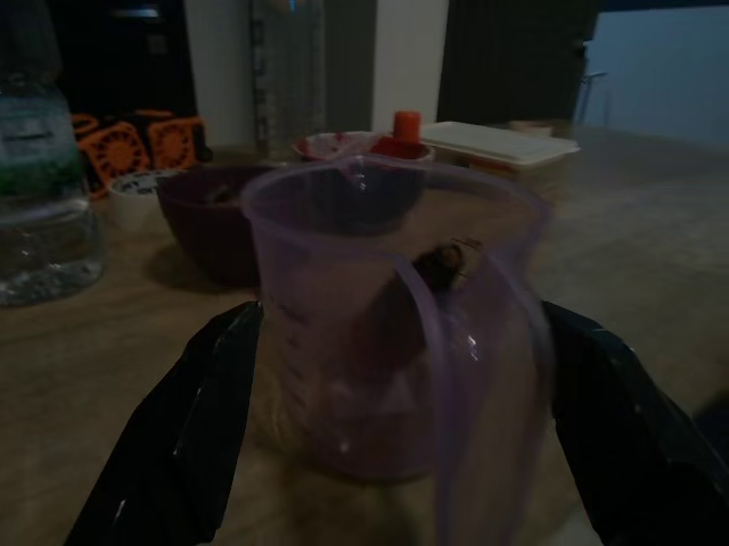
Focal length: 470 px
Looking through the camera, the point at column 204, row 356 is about 3.2 inches away.
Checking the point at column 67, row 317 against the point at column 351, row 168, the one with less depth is the point at column 351, row 168.
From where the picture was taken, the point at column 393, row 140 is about 17.6 inches away.
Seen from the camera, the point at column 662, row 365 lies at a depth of 10.0 inches.
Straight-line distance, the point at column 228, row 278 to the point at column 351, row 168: 5.4 inches.
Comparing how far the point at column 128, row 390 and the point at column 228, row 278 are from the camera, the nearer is the point at column 128, row 390.
